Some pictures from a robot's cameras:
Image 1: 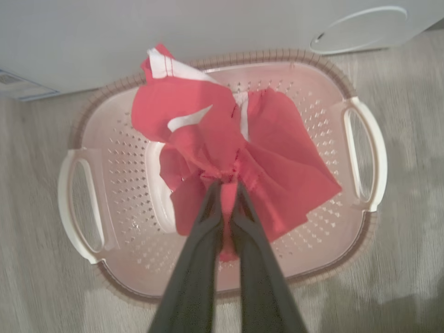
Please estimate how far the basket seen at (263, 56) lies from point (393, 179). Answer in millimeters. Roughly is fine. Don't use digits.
Three hundred twenty-one millimetres.
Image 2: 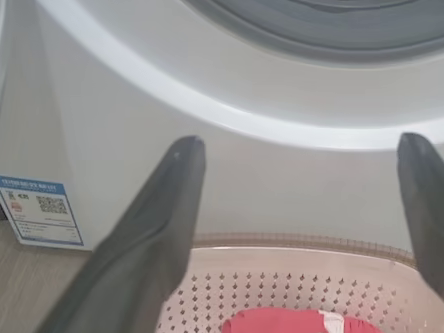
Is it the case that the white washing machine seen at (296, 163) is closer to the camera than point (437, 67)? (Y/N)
N.
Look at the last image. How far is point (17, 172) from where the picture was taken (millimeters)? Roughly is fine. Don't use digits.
Five hundred eighteen millimetres.
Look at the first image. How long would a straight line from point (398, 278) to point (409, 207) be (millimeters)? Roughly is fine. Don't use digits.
One hundred twenty-eight millimetres.
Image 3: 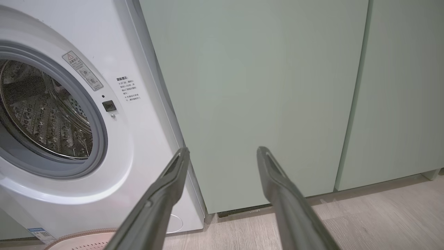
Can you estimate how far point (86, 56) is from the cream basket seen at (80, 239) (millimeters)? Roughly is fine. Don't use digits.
Five hundred forty millimetres.
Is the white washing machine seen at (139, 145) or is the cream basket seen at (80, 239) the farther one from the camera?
The cream basket.
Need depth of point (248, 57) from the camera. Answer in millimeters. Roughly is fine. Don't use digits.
Three hundred forty-two millimetres.
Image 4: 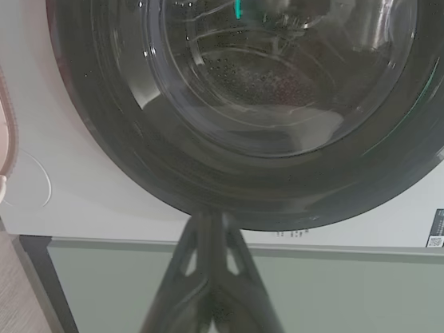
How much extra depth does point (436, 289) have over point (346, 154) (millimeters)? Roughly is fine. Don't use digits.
One hundred fifteen millimetres.
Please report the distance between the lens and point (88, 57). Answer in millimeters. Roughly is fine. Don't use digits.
Four hundred seventy-seven millimetres.
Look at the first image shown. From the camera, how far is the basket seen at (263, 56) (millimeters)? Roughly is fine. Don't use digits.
Two hundred forty millimetres.
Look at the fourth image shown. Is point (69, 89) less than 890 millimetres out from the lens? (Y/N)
Y.
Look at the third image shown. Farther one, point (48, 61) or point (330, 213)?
Point (330, 213).
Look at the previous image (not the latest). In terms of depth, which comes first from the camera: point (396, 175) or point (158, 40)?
Point (158, 40).
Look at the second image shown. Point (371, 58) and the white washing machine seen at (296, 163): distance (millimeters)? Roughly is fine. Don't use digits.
One hundred twenty millimetres.
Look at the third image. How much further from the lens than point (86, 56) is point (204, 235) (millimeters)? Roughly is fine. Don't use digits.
Three hundred millimetres.
